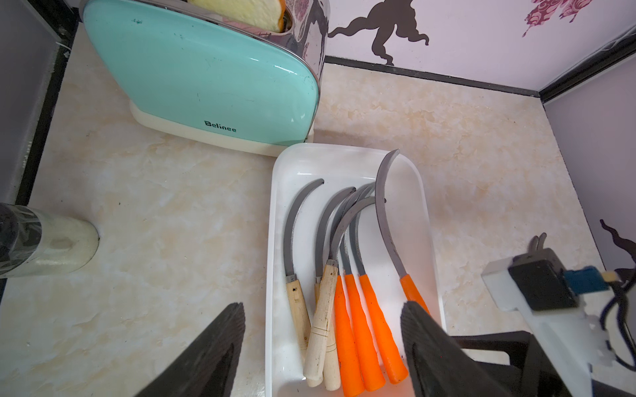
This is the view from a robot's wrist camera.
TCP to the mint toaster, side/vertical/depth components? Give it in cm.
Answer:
left: 10.9 cm, then up: 7.7 cm, then forward: 20.3 cm
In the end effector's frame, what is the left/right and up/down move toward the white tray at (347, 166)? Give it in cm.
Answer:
right: 4.9 cm, then down: 5.4 cm
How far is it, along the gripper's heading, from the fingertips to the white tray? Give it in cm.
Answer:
30.4 cm
